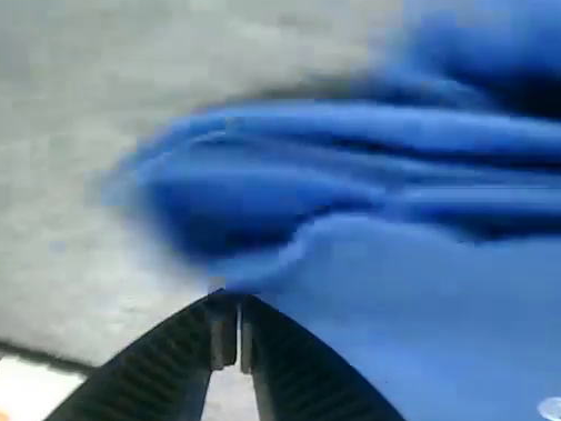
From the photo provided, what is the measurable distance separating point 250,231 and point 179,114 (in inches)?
1.34

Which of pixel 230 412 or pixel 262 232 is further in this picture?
pixel 230 412

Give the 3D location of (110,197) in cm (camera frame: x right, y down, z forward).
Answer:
(-4.7, -0.4, 13.8)

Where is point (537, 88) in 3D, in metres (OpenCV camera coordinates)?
(0.046, -0.022, 0.092)

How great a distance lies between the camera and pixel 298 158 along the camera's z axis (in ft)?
0.357

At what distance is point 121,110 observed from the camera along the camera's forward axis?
0.116 metres

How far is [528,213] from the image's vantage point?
104 millimetres

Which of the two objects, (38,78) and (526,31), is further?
(38,78)

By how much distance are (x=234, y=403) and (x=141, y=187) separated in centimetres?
12.5

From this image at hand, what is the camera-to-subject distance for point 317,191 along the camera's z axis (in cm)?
11.2

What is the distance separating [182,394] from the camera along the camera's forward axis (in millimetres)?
94

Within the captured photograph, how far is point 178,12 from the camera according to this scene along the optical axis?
0.096 metres

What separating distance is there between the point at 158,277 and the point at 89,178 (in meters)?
0.042

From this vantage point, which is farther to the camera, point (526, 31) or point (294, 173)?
point (294, 173)

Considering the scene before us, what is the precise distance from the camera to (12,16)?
105mm

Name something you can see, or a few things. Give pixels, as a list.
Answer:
- blue shirt (440, 290)

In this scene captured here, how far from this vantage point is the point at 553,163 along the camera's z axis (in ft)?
0.330

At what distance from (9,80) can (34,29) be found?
1.8cm
